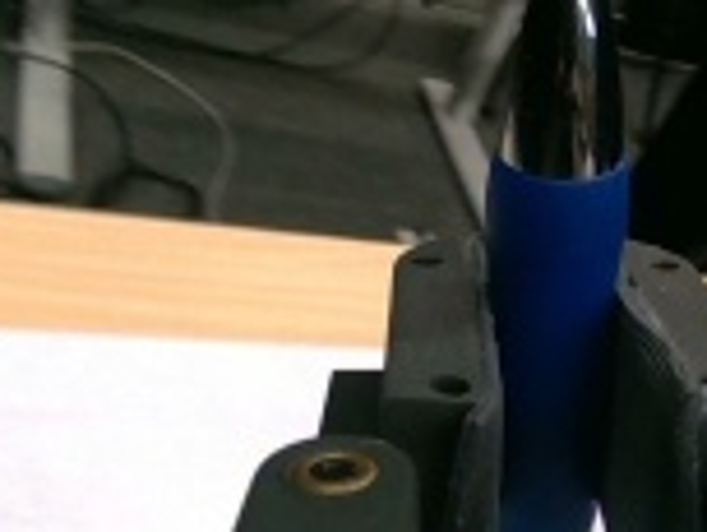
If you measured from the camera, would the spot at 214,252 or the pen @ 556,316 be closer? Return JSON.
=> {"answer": "pen @ 556,316"}
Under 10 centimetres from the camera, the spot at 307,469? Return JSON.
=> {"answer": true}
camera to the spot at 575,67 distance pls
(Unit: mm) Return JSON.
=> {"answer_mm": 89}
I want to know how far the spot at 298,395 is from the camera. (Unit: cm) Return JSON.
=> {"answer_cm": 40.3}
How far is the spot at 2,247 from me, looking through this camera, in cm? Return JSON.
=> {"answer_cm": 44.0}
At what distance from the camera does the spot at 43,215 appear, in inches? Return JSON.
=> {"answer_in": 18.2}
